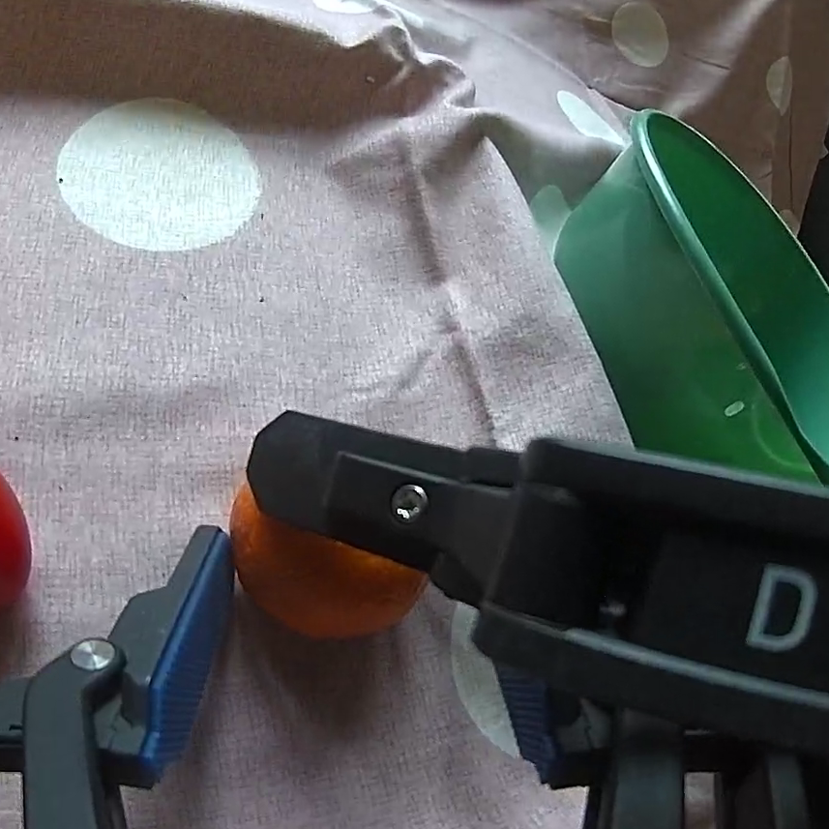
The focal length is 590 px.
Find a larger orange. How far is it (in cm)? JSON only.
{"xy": [320, 587], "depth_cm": 10.0}
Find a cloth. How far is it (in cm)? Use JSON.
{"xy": [255, 50], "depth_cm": 19.0}
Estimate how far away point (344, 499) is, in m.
0.084
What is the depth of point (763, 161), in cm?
48.1
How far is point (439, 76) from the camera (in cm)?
22.2
